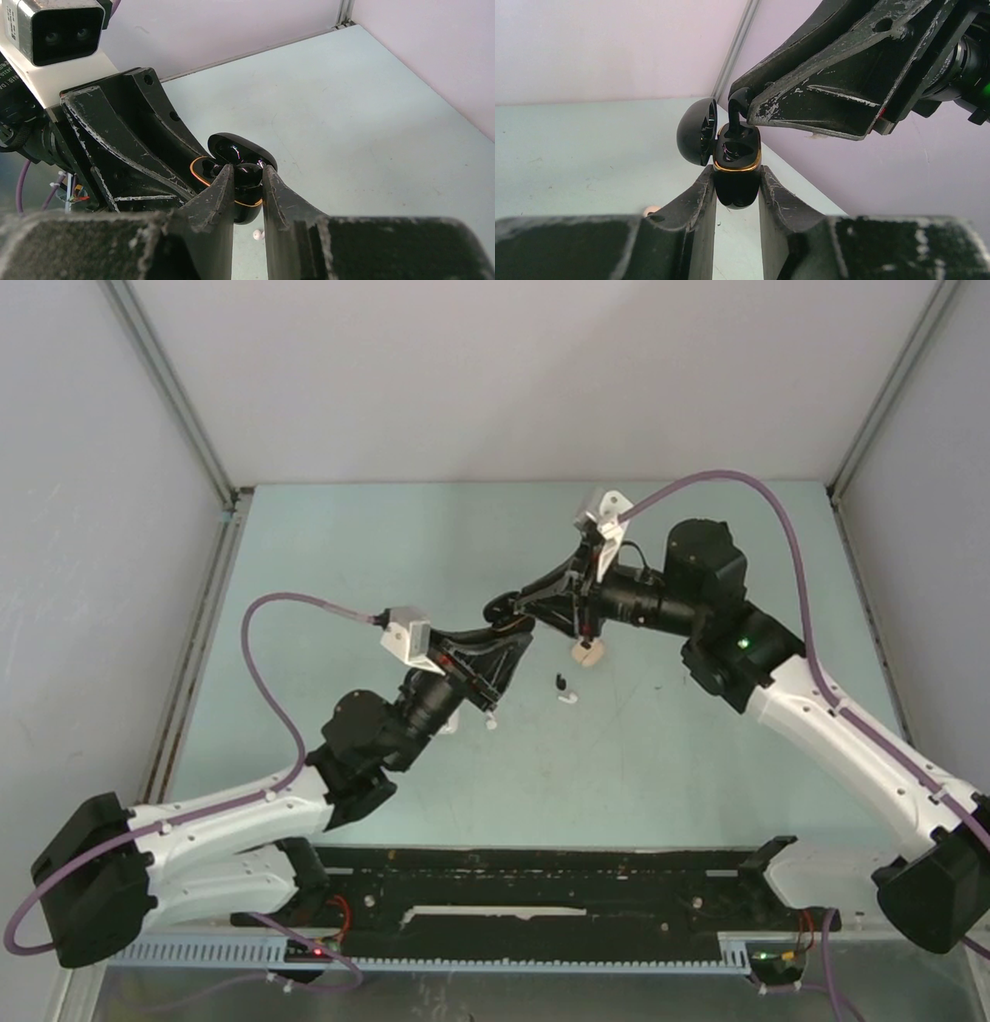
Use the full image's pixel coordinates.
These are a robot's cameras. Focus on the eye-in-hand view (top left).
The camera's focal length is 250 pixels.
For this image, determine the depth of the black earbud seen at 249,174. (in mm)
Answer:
151 mm
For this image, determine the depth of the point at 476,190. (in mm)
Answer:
460 mm
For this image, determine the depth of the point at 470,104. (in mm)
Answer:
538 mm
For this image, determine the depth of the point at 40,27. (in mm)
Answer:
133 mm
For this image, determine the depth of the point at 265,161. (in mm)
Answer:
161 mm
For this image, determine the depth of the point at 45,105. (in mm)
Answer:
155 mm
